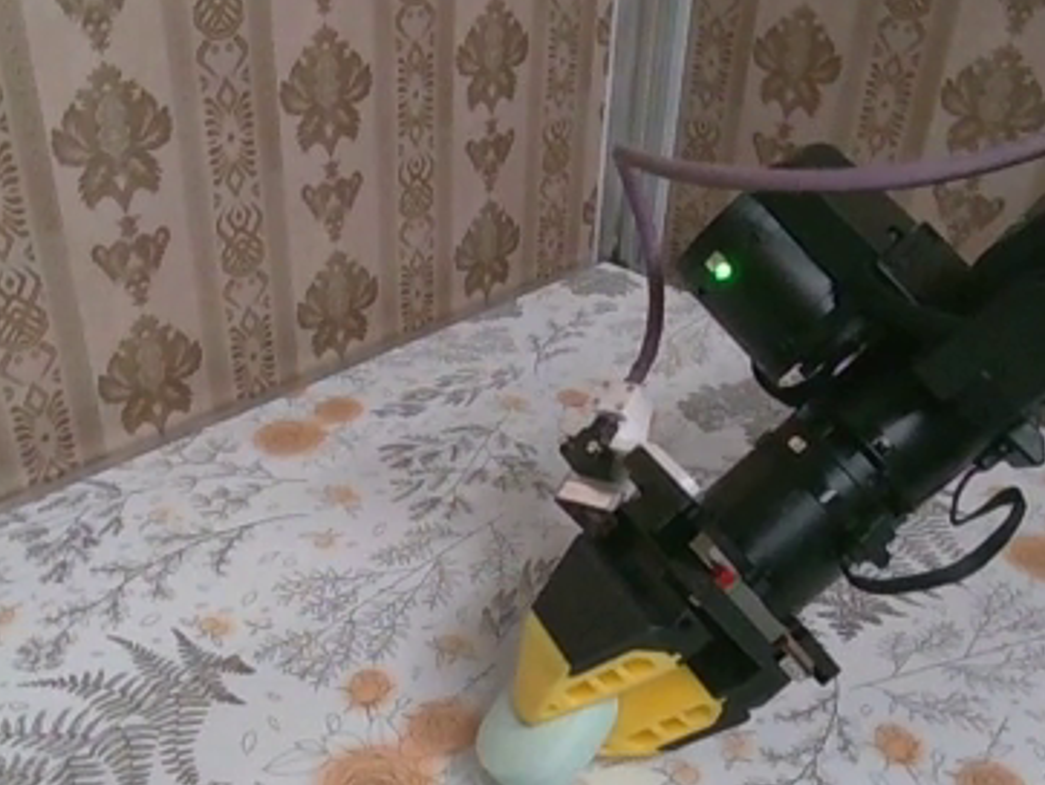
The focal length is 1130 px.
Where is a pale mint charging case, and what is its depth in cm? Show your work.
Position in the image: (541, 746)
Edge pixels: (474, 742), (598, 752)
Apparent size = √((598 − 474)² + (752 − 742)²) = 124 px
Real size ≈ 4.7 cm
Distance = focal length × real size ÷ apparent size = 1130 × 4.7 ÷ 124 = 42.8 cm
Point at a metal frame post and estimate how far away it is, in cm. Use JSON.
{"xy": [662, 53], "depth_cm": 82.5}
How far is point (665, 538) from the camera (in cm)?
38.8
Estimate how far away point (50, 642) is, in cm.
49.7
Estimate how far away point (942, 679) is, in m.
0.496
